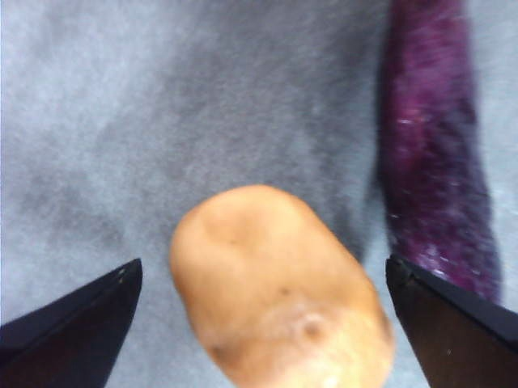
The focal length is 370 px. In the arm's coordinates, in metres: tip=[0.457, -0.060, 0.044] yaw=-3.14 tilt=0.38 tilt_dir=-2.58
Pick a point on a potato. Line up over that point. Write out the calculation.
Potato: at (285, 311)
Spot straight below the gripper: (265, 268)
Offset right in the image ≈ -0.003 m
Offset up in the image ≈ -0.003 m
Image right, in the arm's axes = (cos(yaw), sin(yaw)) = (cos(-3.14), sin(-3.14)) = (-1.000, -0.002)
Image up, in the arm's axes = (-sin(yaw), cos(yaw)) = (0.002, -1.000)
Move = offset right * image right + offset up * image up = -0.003 * (-1.000, -0.002) + (-0.003) * (0.002, -1.000) = (0.003, 0.003) m
Goal = tip + move = (0.457, -0.060) + (0.003, 0.003) = (0.460, -0.057) m
Distance to move = sqrt(0.003^2 + 0.003^2) = 0.004 m
Already lined up (within 0.02 m)? 0.004 < 0.02, so yes
